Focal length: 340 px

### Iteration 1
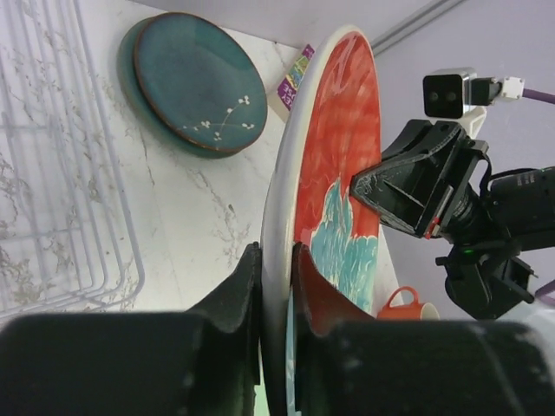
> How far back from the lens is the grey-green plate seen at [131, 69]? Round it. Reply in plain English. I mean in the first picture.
It's about 0.43 m away.

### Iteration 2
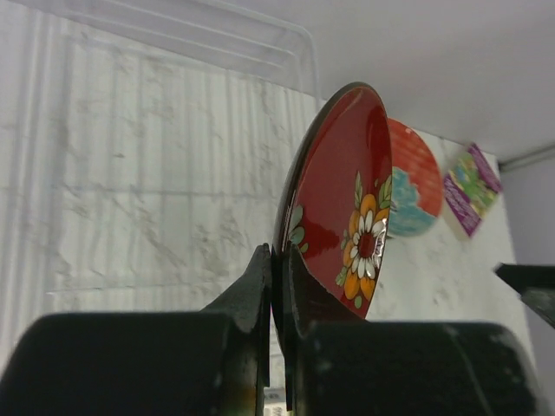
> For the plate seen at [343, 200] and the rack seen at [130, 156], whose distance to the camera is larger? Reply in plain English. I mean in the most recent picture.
It's the rack.
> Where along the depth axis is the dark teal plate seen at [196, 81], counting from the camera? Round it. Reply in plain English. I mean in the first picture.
It's about 0.50 m away.
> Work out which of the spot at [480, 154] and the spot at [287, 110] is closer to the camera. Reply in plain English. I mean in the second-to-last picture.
It's the spot at [480, 154].
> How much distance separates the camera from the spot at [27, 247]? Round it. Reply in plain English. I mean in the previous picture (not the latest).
0.33 m or so.
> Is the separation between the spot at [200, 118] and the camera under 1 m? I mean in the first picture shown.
Yes
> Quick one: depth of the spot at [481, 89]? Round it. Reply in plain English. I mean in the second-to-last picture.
Close to 0.30 m.
